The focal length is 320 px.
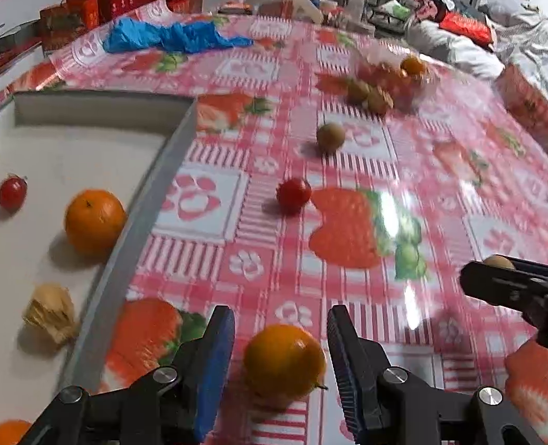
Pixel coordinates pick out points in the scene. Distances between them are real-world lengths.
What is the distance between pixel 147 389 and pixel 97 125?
26.0cm

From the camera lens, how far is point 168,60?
0.380 metres

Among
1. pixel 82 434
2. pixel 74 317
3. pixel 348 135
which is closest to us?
pixel 82 434

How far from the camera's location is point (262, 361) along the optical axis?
111 mm

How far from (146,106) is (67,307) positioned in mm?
181

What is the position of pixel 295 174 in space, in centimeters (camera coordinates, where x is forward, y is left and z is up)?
(24.4, -1.6, 3.7)

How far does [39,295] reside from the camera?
4.70 inches

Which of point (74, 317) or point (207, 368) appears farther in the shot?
point (74, 317)

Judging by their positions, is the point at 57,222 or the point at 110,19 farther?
the point at 110,19

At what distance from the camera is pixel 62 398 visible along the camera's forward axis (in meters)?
0.060

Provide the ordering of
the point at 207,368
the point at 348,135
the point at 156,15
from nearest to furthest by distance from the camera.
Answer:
the point at 207,368
the point at 348,135
the point at 156,15

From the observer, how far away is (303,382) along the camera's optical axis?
11.1 centimetres

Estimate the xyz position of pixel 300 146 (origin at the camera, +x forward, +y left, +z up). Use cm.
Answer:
(27.2, -2.3, 6.6)

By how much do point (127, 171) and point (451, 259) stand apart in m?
0.245

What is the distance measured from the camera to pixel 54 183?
0.199 meters

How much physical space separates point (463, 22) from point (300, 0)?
1954 millimetres

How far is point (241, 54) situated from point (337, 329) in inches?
16.74

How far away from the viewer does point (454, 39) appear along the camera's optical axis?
1.539 metres

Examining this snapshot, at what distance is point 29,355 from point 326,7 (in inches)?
59.04

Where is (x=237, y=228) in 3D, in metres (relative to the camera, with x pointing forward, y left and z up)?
(0.201, 0.023, -0.004)

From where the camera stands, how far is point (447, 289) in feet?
0.616

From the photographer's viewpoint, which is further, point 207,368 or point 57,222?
point 57,222

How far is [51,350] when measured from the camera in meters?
0.125
